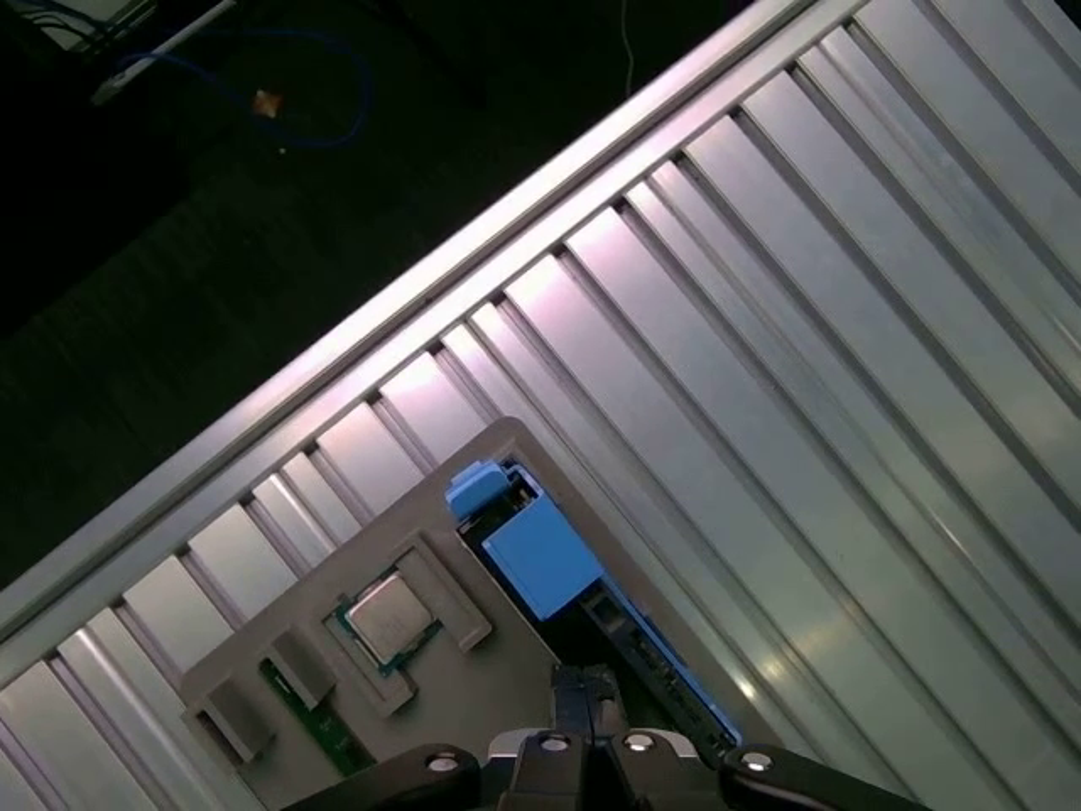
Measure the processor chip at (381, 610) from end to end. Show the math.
Physical size ≈ 3.4 cm
Opposite edges: (365, 591), (413, 648)
Apparent size = √((413 − 365)² + (648 − 591)²) = 75 px
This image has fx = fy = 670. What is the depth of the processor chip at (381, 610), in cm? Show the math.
Distance from the camera = focal length × physical size / apparent size = 670 × 3.4 / 75 = 30.4 cm
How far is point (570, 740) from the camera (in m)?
0.111
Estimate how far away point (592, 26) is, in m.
1.188
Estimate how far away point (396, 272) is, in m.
1.144
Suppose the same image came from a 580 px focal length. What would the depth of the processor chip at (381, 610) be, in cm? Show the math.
Distance from the camera = focal length × physical size / apparent size = 580 × 3.4 / 75 = 26.3 cm
